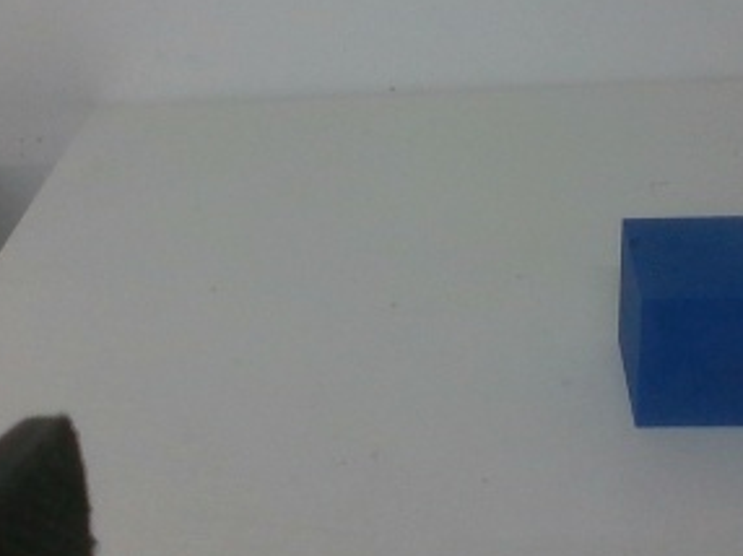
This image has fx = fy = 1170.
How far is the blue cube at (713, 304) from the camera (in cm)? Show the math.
True size ≈ 7.0 cm
Endpoints: (713, 216), (713, 424)
Size in pixels = 424 - 216 = 208 px
Distance from the camera = focal length * true size / size in pixels = 1170 * 7.0 / 208 = 39.4 cm
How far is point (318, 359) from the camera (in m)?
0.434
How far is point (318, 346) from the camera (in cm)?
44.3
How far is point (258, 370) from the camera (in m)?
0.431
